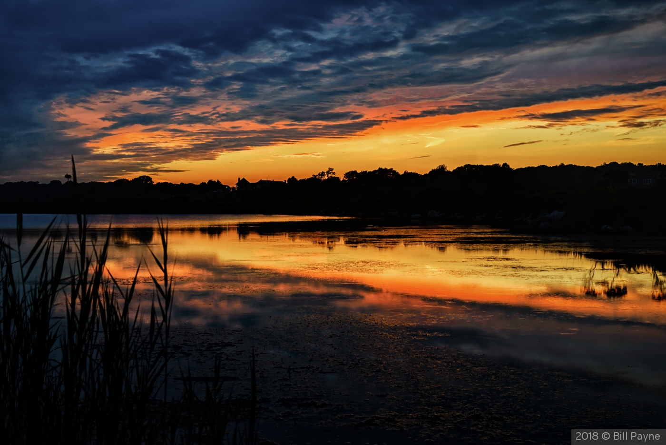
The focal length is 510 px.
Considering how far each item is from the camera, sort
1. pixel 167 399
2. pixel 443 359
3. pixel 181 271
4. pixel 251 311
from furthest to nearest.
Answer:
pixel 181 271 → pixel 251 311 → pixel 443 359 → pixel 167 399

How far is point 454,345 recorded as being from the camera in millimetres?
6531

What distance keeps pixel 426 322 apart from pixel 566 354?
6.82ft

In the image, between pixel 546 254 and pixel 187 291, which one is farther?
pixel 546 254

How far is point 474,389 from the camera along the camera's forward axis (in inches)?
198

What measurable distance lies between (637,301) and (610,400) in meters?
5.31

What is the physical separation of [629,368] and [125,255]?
15.1 metres

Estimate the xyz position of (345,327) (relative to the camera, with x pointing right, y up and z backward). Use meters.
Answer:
(0.19, -1.55, -7.44)

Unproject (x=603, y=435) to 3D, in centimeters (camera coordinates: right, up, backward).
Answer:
(218, -172, -407)

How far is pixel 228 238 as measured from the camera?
2711 cm

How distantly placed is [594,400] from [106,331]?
4.26m

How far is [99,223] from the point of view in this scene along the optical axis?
4544 cm

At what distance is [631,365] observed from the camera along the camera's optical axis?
5703mm

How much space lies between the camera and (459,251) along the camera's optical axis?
712 inches

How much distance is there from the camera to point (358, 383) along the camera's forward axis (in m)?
5.20

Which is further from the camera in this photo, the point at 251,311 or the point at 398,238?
the point at 398,238

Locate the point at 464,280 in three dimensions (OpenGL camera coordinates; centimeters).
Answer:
(300, -132, -1152)

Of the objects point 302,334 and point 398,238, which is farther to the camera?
point 398,238

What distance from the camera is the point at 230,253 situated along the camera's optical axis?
18.5 metres

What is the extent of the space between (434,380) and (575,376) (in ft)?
4.96

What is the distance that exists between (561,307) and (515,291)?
58.5 inches

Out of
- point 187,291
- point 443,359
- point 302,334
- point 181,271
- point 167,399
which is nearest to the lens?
point 167,399

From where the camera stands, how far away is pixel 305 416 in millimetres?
4461
